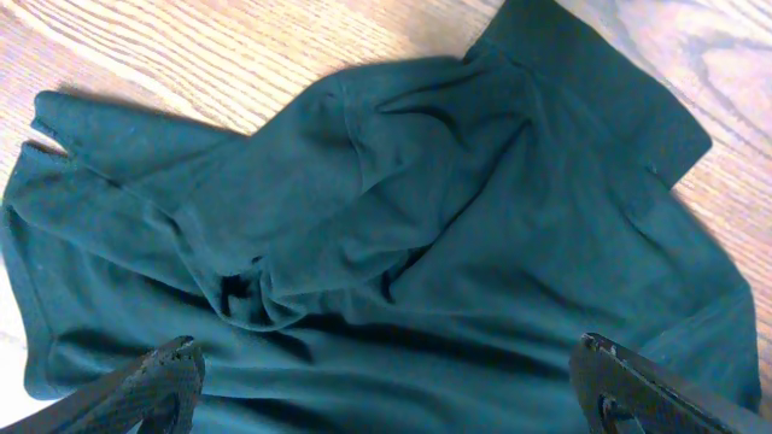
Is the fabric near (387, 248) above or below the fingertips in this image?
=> above
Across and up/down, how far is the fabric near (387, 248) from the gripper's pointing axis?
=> 0.1 cm to the left, 9.6 cm down
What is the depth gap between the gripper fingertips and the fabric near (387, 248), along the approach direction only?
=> 21.2 cm
